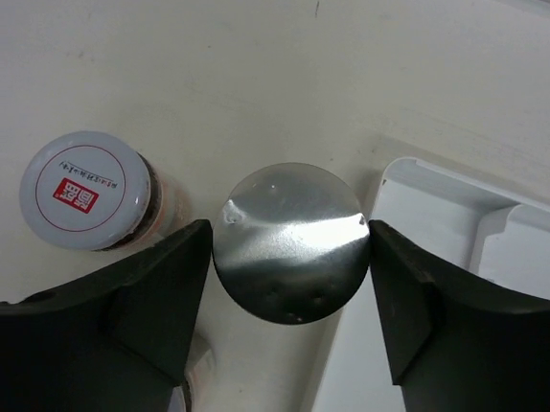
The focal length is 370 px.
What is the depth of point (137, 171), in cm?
19.0
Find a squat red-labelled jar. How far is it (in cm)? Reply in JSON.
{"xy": [92, 195], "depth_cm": 18.6}
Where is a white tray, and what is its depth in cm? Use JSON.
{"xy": [437, 206], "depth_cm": 28.8}
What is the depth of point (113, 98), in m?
0.295
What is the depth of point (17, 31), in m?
0.303
